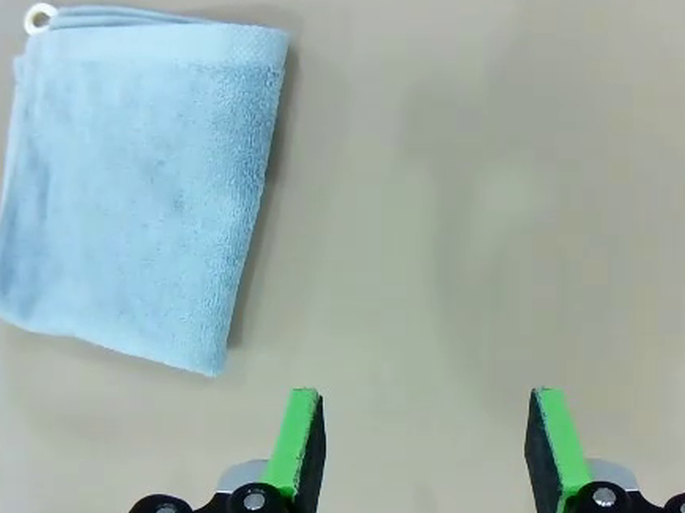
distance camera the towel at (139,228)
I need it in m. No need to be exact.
0.32 metres
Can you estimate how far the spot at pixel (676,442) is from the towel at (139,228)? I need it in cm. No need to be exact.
34 centimetres
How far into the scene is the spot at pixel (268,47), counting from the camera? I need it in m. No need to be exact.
0.29 metres
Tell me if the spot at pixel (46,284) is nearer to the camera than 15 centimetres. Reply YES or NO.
NO
